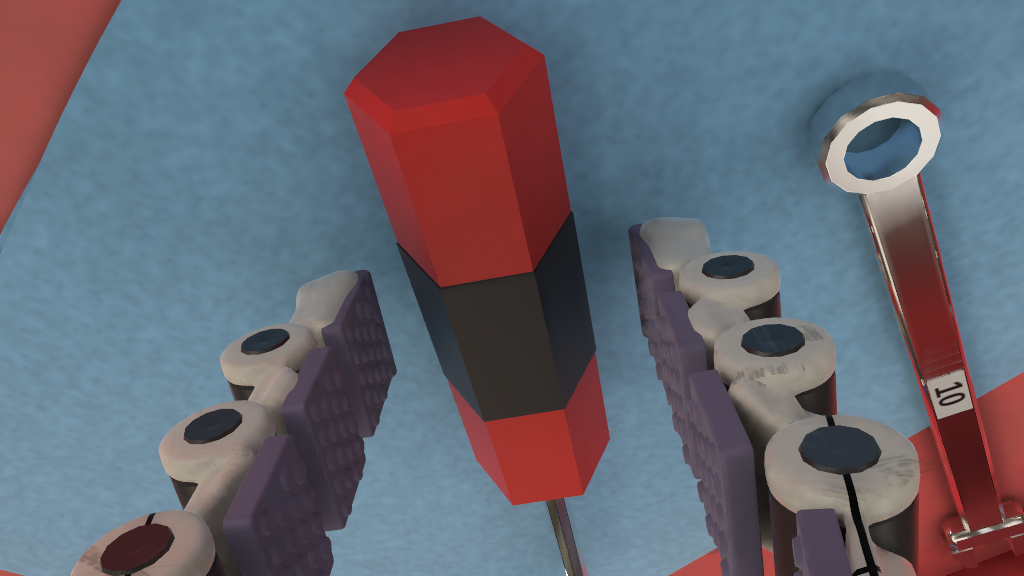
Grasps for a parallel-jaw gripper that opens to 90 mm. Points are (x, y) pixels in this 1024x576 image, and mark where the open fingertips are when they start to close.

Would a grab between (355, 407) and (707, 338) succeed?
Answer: Yes

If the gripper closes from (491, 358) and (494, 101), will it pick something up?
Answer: No

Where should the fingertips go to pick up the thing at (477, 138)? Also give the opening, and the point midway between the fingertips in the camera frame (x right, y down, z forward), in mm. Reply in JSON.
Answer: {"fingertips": [[361, 295], [642, 246]], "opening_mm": 54, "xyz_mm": [-2, -3, 165]}

